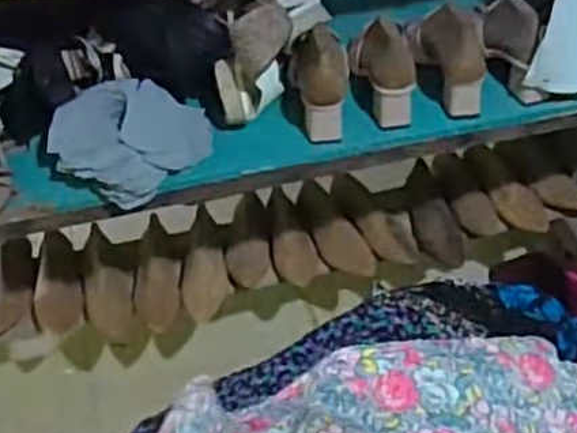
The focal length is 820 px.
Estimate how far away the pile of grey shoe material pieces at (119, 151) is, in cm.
109.0
